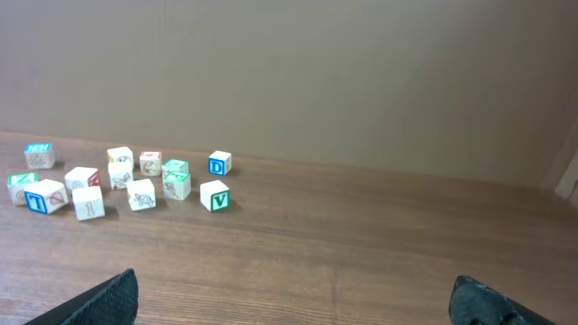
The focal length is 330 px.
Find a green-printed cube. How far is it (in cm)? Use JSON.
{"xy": [178, 180], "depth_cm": 45.2}
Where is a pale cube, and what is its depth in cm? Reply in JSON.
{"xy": [213, 190], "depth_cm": 44.4}
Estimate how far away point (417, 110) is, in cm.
58.9
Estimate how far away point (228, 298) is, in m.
0.317
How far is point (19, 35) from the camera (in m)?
0.542
